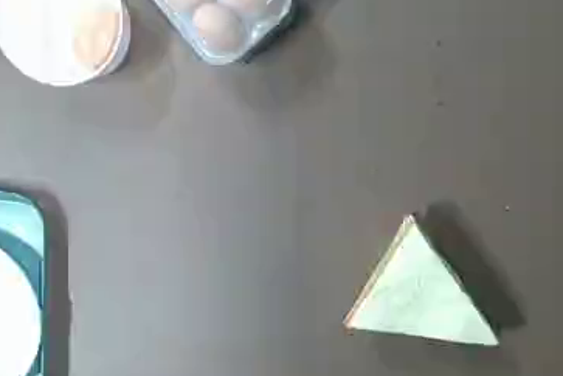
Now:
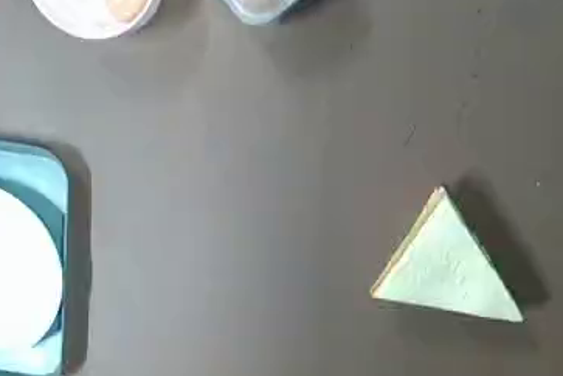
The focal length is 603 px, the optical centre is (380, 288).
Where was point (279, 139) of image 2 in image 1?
[250, 174]
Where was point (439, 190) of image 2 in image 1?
[408, 218]
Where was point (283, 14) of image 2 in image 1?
[247, 54]
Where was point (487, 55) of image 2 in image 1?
[450, 84]
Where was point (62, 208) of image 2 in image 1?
[39, 252]
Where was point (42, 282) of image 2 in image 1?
[19, 325]
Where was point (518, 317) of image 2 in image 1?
[493, 341]
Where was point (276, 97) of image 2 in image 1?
[245, 134]
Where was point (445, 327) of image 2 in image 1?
[423, 353]
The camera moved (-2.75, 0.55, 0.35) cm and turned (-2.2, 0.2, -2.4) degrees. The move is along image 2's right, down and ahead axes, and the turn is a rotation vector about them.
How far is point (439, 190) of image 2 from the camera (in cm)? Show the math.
Match in image 1: (408, 218)
Lens distortion: small
With the camera's turn undone = (408, 218) rotated by (2.2, -0.2, 2.4) degrees = (409, 196)
Disparity in x = 409 - 439 = -30 px
Pixels from centre = 409 - 380 = 29 px
Depth = (focal length * move right - pixels from centre * move ahead) / disparity = (603 * (-2.75) - 29 * 0.35) / (-30) = (-1658.25 - 10.15) / (-30) = -1668.4 / (-30) = 55.6 cm
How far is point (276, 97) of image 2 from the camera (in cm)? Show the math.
Match in image 1: (245, 134)
Lens distortion: small
With the camera's turn undone = (245, 134) rotated by (2.2, -0.2, 2.4) degrees = (248, 103)
Disparity in x = 248 - 276 = -28 px
Pixels from centre = 248 - 380 = -132 px
Depth = (focal length * move right - pixels from centre * move ahead) / disparity = (603 * (-2.75) - (-132) * 0.35) / (-28) = (-1658.25 - (-46.2)) / (-28) = -1612.05 / (-28) = 57.6 cm
